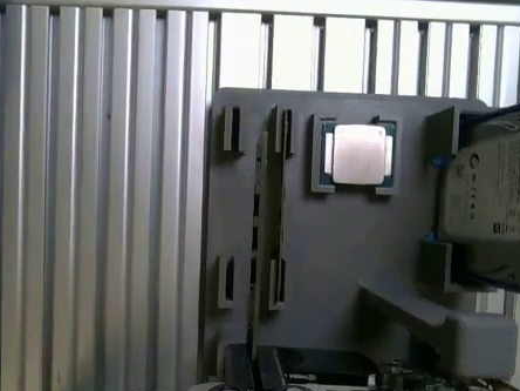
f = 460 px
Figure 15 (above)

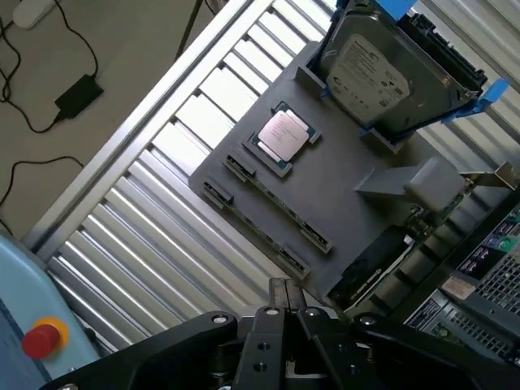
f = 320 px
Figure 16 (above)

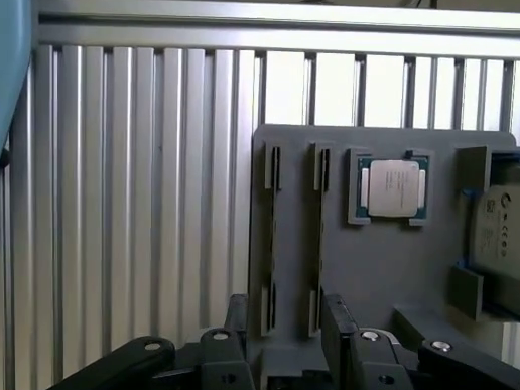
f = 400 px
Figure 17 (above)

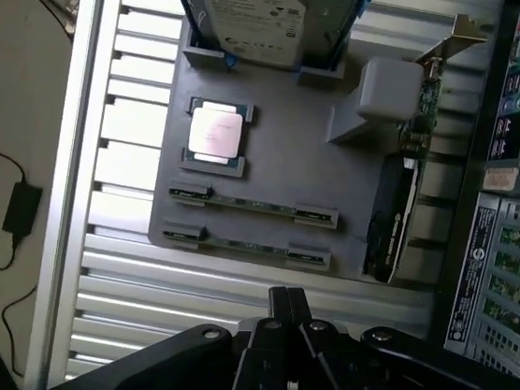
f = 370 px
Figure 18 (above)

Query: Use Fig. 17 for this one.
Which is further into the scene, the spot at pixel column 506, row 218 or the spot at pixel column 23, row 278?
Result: Looks like the spot at pixel column 23, row 278.
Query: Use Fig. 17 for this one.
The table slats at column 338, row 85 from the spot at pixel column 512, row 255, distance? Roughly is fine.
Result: Looks like 176 millimetres.
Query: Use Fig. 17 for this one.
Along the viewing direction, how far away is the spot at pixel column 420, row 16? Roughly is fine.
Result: The camera is 319 millimetres from the spot at pixel column 420, row 16.
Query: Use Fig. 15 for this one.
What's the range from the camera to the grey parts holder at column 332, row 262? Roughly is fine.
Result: That's 352 millimetres.
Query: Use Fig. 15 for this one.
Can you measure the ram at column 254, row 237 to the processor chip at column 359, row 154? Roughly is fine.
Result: 97 millimetres
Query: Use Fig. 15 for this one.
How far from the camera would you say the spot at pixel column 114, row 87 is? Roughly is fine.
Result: It's about 347 millimetres away.
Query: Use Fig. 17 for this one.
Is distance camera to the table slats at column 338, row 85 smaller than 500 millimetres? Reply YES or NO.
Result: YES.
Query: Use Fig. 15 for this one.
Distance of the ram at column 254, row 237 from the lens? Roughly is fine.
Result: I'd estimate 349 millimetres.
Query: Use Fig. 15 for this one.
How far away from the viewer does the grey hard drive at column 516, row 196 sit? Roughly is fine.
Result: I'd estimate 276 millimetres.
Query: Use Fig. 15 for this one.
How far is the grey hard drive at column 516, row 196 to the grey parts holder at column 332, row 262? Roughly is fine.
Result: Around 128 millimetres, point to point.
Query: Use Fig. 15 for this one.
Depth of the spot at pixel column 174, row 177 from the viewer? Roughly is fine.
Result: The camera is 349 millimetres from the spot at pixel column 174, row 177.
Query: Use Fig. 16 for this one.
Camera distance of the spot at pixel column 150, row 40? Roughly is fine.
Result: The spot at pixel column 150, row 40 sits about 1239 millimetres away.
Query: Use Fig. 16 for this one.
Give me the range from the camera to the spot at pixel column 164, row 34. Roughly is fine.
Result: The camera is 1235 millimetres from the spot at pixel column 164, row 34.
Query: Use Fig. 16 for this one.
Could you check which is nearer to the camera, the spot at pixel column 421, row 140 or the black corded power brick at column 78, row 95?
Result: It's the spot at pixel column 421, row 140.
